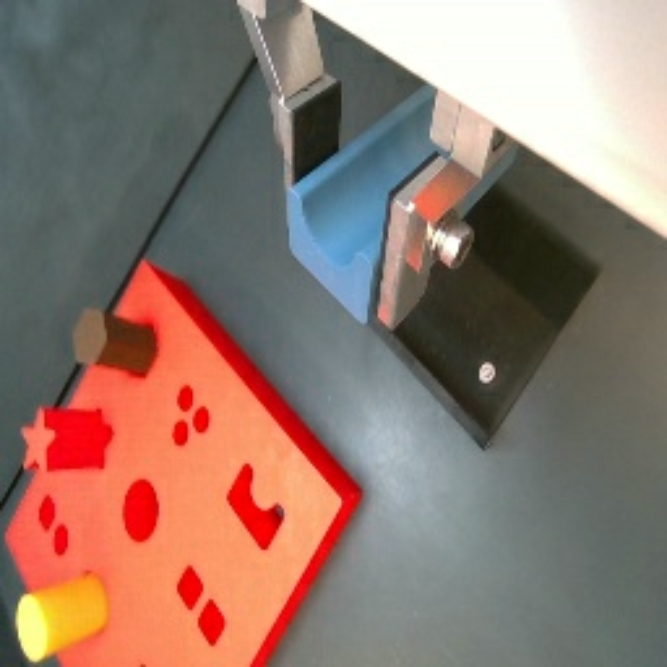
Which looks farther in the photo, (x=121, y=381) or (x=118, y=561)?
(x=121, y=381)

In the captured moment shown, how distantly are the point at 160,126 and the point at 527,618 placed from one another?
16.60 inches

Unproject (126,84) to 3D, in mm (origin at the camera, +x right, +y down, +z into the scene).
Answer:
(-180, -171, 365)

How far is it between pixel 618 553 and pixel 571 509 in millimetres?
30

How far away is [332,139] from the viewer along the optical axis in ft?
0.486

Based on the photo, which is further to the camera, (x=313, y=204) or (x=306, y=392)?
(x=306, y=392)

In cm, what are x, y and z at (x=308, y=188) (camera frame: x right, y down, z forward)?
(-0.6, -3.8, 14.0)

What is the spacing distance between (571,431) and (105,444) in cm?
34.9

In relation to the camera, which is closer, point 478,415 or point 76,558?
point 478,415

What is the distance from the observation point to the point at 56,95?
0.353 meters

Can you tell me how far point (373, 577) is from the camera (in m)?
0.296

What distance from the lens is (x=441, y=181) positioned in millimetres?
111

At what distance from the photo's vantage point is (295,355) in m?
0.341

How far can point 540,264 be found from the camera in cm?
26.0

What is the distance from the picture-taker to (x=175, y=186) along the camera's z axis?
1.319 feet

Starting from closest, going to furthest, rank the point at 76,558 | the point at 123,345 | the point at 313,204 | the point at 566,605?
the point at 313,204
the point at 566,605
the point at 123,345
the point at 76,558

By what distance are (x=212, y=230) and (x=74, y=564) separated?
24.4 cm

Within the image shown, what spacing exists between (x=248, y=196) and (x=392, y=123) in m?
0.238

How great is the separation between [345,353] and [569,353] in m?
0.157

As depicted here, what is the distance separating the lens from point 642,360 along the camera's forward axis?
0.255m

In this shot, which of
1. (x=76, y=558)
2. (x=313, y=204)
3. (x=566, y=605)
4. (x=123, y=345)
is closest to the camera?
(x=313, y=204)

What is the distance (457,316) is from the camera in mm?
292

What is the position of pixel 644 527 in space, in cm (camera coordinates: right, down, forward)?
(19.2, 8.6, 24.4)
